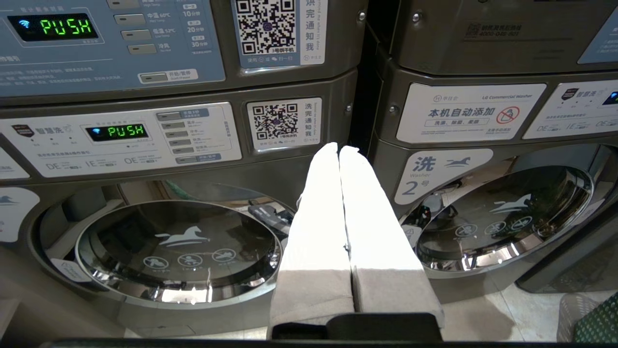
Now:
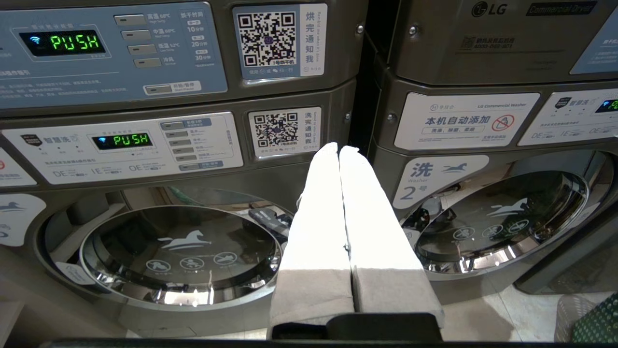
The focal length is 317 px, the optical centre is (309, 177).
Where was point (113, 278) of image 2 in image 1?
[109, 275]
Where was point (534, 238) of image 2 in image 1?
[537, 235]
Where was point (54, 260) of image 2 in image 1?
[49, 256]
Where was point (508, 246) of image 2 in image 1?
[511, 244]
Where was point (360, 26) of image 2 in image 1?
[362, 13]
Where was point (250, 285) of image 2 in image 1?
[249, 283]
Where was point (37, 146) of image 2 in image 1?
[29, 137]
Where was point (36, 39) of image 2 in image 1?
[26, 23]
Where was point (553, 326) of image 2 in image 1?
[556, 324]
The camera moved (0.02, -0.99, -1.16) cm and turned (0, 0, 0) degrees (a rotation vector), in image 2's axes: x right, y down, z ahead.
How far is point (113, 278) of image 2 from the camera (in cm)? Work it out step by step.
In image 1: (109, 275)
Lens distortion: small
Without the rotation = (109, 275) rotated by (0, 0, 0) degrees = (109, 275)
Disparity in x = 109 - 113 = -4 px, too small to triangulate
Depth by eye ≈ 73.3 cm
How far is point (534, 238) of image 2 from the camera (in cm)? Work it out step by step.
In image 1: (537, 235)
Lens distortion: small
Without the rotation = (537, 235) rotated by (0, 0, 0) degrees = (537, 235)
Disparity in x = 537 - 534 = 3 px, too small to triangulate
Depth by eye ≈ 87.2 cm
